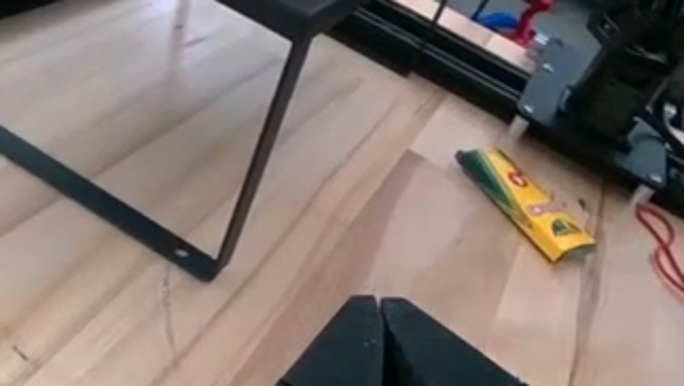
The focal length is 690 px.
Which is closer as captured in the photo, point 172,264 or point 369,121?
point 172,264

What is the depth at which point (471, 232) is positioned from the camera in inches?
16.55

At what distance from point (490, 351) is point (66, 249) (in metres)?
0.209

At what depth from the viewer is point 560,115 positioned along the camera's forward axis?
1.801 ft

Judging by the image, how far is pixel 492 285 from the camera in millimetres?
389

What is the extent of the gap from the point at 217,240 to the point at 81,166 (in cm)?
7.9

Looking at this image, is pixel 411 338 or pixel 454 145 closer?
pixel 411 338

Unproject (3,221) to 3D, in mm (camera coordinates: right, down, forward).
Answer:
(-149, 13, 295)

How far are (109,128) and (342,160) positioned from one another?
141 millimetres

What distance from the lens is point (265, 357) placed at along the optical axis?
290 mm

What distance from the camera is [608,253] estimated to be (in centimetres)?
46.0

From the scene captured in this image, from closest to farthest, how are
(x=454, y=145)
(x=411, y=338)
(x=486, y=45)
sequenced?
(x=411, y=338) < (x=454, y=145) < (x=486, y=45)

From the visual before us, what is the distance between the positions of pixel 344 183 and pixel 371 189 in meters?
0.018

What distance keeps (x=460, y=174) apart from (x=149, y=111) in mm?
208

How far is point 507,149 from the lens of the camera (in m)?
0.524

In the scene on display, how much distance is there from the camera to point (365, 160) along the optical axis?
17.30 inches

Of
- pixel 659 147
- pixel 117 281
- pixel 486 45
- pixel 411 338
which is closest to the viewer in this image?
pixel 411 338

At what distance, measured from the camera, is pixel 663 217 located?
528 millimetres

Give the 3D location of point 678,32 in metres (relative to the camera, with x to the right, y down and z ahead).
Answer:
(0.226, -0.107, 0.469)

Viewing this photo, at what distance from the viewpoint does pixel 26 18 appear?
42.5 cm

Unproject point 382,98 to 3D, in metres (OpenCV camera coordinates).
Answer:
(0.029, -0.070, 0.513)

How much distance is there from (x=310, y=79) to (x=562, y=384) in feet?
0.883

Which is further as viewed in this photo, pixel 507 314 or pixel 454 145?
pixel 454 145
